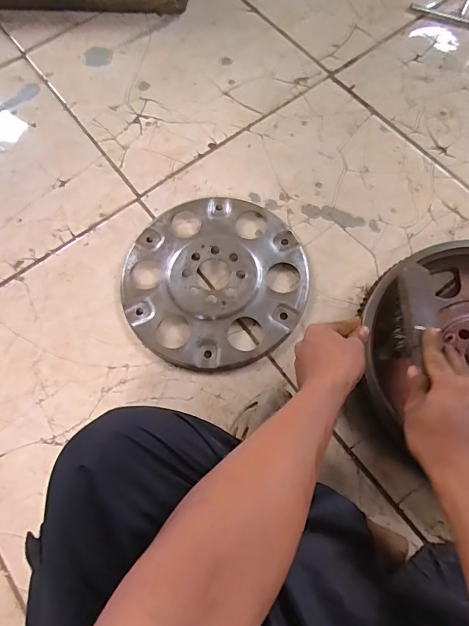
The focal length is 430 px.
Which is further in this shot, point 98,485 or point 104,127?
point 104,127

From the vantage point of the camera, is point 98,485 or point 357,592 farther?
point 357,592

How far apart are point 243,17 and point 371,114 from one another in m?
0.314

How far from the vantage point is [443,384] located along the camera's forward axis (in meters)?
0.423

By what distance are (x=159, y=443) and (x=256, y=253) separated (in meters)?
0.354

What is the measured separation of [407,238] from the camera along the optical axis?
63.5 centimetres

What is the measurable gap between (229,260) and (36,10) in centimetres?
63.5

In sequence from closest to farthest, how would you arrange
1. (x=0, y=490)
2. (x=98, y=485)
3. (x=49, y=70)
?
(x=98, y=485) < (x=0, y=490) < (x=49, y=70)

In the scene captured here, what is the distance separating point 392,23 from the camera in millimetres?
773

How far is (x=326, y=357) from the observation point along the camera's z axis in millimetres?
436

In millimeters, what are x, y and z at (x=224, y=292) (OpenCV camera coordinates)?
(-14, -29, 607)

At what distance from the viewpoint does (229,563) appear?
263 millimetres

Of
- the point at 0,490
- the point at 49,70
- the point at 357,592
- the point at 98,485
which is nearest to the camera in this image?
the point at 98,485

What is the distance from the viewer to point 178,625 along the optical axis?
0.755 ft

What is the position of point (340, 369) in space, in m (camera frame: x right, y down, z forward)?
(0.106, 0.056, 0.433)

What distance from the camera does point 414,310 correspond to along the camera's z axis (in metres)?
0.516

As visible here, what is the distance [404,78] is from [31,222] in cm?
65.8

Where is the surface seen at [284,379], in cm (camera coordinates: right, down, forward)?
(6.6, 8.8, 57.1)

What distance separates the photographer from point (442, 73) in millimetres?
728

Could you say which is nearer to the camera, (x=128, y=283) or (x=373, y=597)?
(x=373, y=597)

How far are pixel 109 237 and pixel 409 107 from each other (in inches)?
20.90

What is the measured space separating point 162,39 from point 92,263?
0.446m

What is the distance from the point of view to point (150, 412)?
1.198ft
